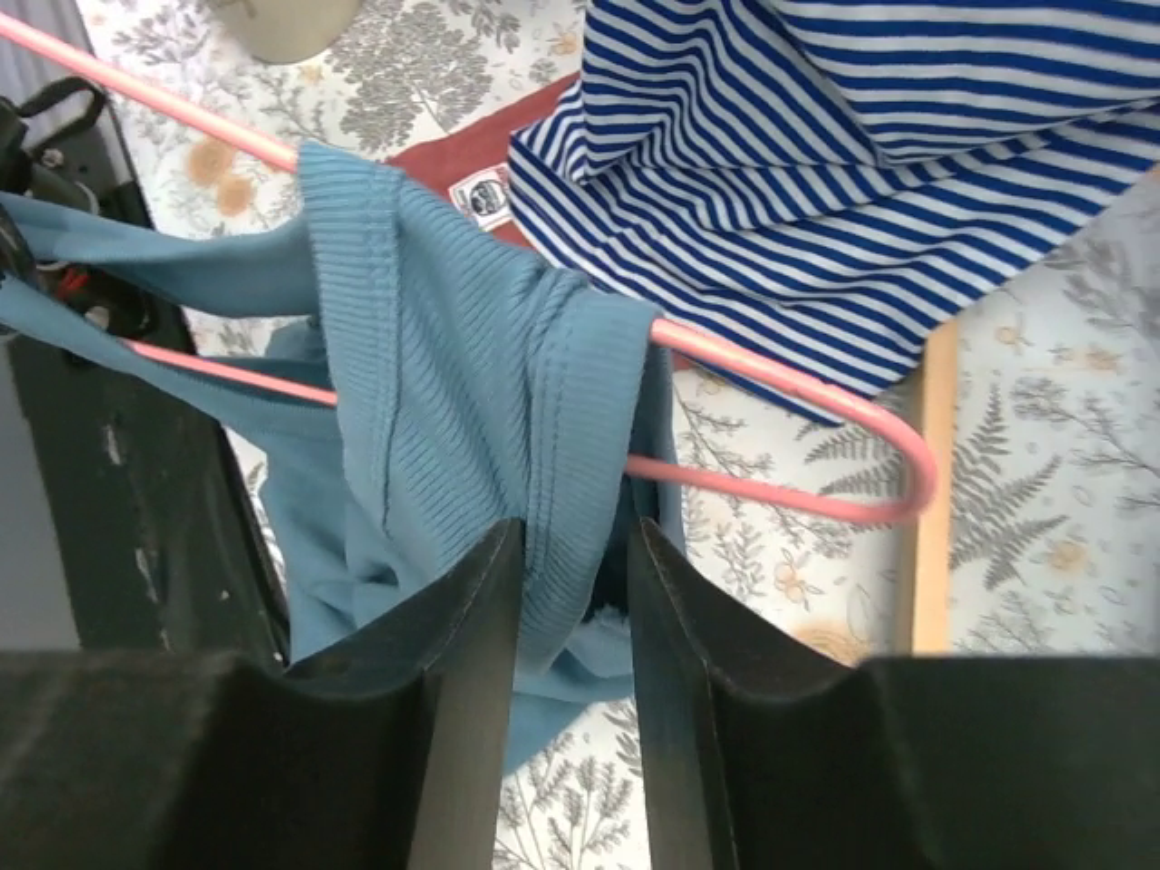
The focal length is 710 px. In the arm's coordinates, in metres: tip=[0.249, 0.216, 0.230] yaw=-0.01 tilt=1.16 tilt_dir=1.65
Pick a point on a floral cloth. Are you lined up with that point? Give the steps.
Floral cloth: at (1057, 457)
Going straight down, the gripper lands at: (586, 543)
Offset right in the picture ≈ 0.184 m
Offset up in the picture ≈ 0.064 m
Picture right, in the arm's axes = (cos(yaw), sin(yaw)) = (cos(-0.01), sin(-0.01)) = (1.000, -0.010)
Picture up, in the arm's axes = (-sin(yaw), cos(yaw)) = (0.010, 1.000)
Move = offset right × picture right + offset up × picture up = 0.184 × (1.000, -0.010) + 0.064 × (0.010, 1.000) = (0.185, 0.062) m
New position = tip + move = (0.249, 0.216) + (0.185, 0.062) = (0.434, 0.278) m
Distance to move = √(0.185² + 0.062²) = 0.195 m
Lined up (within 0.02 m)? 0.195 ≥ 0.02, so no
